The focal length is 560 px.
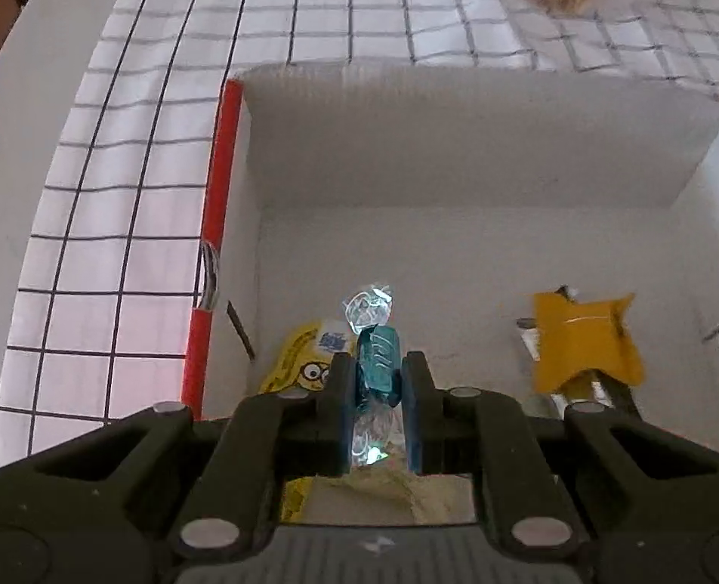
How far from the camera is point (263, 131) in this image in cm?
28.1

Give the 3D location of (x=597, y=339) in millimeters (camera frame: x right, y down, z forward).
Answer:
(117, 25, 262)

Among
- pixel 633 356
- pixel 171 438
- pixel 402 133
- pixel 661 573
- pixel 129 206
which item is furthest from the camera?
pixel 129 206

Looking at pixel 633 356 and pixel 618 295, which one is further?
pixel 618 295

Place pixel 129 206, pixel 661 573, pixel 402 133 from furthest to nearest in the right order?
pixel 129 206
pixel 402 133
pixel 661 573

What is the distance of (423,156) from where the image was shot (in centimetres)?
30.2

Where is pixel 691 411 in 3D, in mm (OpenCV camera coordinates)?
(192, 75, 285)

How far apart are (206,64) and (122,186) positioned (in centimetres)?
12.4

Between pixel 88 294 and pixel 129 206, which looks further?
pixel 129 206

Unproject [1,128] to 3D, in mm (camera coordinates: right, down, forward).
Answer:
(-290, -123, 375)

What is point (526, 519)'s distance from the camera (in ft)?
0.208

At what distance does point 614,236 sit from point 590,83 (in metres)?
0.117

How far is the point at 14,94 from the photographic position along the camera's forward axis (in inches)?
15.44

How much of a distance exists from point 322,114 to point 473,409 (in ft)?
0.691

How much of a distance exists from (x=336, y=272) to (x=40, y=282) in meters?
0.188

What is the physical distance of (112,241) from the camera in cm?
33.1

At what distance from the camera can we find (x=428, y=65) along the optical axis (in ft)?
0.820

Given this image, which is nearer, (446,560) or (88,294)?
(446,560)

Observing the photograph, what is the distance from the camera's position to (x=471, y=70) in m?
0.252

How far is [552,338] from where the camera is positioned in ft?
0.901

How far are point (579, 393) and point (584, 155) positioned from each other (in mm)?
134

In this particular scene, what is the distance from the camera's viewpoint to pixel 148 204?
0.343 m

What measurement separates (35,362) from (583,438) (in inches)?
12.26
